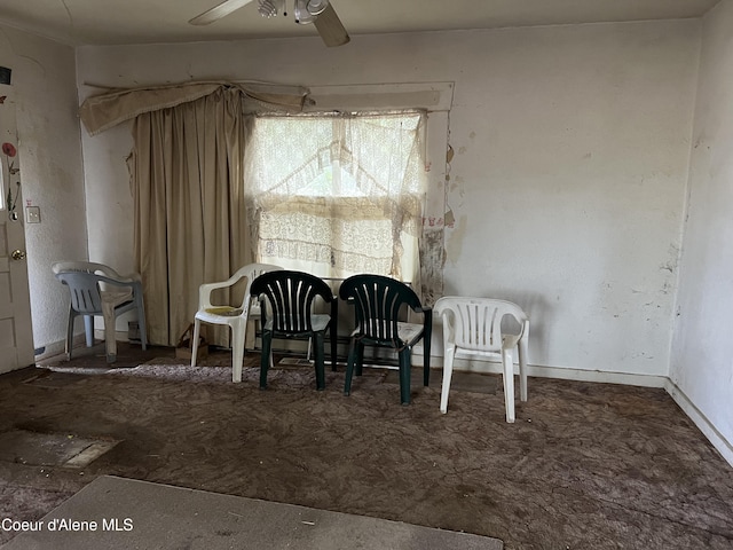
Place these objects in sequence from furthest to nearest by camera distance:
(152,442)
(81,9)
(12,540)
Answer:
(81,9), (152,442), (12,540)

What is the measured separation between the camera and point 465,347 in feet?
10.7

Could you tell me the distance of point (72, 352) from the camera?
427 centimetres

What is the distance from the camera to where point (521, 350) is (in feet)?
11.0

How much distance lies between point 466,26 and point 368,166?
1.19m

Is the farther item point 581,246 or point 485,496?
point 581,246

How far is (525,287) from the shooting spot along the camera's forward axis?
153 inches

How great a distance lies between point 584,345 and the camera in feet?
12.6

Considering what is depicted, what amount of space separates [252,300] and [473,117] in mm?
2066

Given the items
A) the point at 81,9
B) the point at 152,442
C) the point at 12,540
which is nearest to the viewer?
the point at 12,540

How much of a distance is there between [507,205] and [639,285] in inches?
42.3

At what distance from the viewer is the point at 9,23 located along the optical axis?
3746mm

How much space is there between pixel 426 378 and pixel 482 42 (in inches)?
95.2

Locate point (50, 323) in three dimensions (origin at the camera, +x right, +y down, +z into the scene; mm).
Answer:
(-2569, 396, 4266)

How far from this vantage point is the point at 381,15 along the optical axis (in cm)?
344

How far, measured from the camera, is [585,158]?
12.1 feet

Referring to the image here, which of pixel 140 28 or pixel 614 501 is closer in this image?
pixel 614 501

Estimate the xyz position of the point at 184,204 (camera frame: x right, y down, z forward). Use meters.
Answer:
(-1.49, -0.58, 4.30)

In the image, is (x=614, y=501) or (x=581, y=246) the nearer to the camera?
(x=614, y=501)

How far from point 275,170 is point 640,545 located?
335 cm

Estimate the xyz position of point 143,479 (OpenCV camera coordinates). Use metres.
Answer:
(-1.05, 0.96, 2.46)

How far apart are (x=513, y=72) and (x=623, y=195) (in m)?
1.15

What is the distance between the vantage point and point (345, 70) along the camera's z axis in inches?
156
